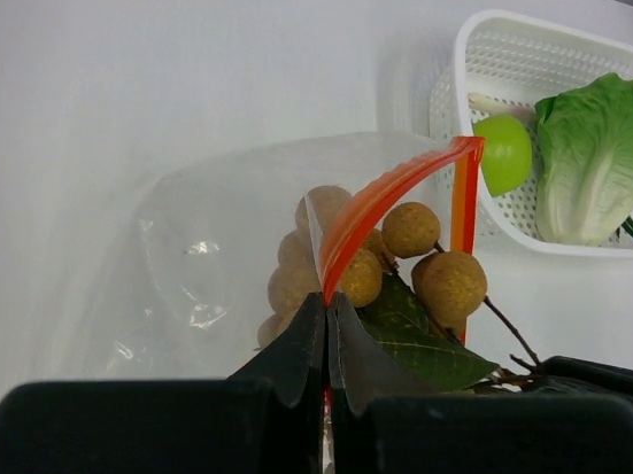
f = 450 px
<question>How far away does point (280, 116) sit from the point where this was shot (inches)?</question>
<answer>The camera is 16.3 in from point (280, 116).</answer>
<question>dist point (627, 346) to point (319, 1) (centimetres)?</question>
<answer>I get 50.4 cm.</answer>
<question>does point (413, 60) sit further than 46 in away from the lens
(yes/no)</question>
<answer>no</answer>
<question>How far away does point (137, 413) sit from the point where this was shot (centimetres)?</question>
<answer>Roughly 3.3 cm.</answer>
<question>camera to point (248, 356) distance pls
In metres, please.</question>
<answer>It's roughly 0.352 m from the lens.</answer>
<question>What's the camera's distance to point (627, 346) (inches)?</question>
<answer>19.3 in from the camera.</answer>
